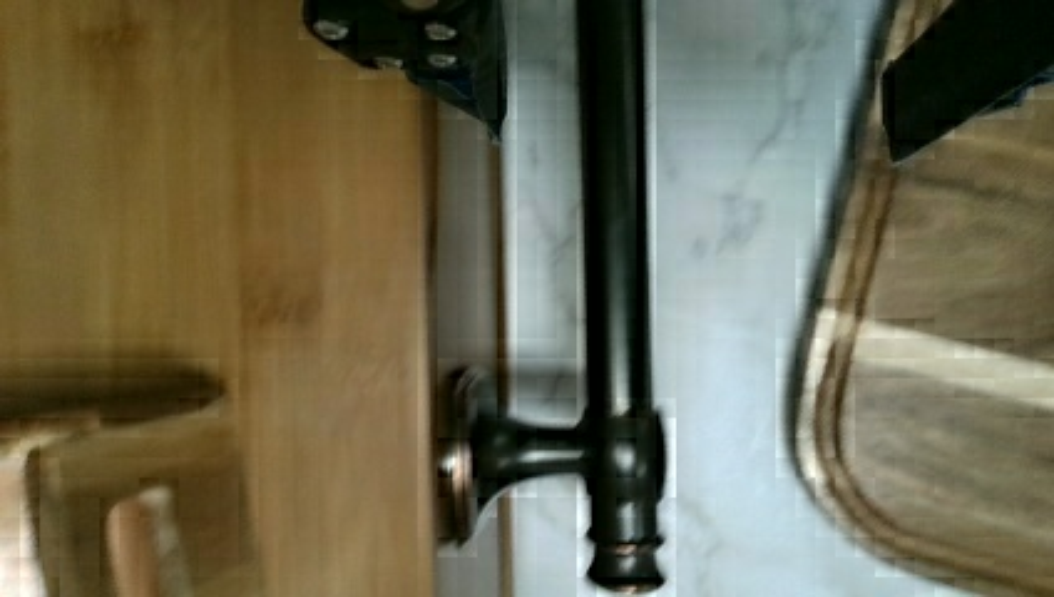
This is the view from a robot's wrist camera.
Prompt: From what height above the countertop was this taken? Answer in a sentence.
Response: The camera is at 312 millimeters.

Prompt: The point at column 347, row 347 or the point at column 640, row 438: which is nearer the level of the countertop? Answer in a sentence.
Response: It's the point at column 640, row 438.

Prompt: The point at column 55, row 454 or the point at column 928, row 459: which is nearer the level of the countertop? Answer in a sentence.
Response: It's the point at column 928, row 459.

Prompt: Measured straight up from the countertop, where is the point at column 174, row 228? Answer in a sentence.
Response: It's 122 millimeters up.

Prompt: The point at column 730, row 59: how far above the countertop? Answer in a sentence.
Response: It's 0 millimeters up.

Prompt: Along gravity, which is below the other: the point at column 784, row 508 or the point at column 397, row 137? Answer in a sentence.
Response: The point at column 784, row 508 is lower.

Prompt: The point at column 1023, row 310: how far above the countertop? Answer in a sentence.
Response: Its height is 16 millimeters.

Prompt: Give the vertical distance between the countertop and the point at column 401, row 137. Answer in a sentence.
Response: Its height is 125 millimeters.

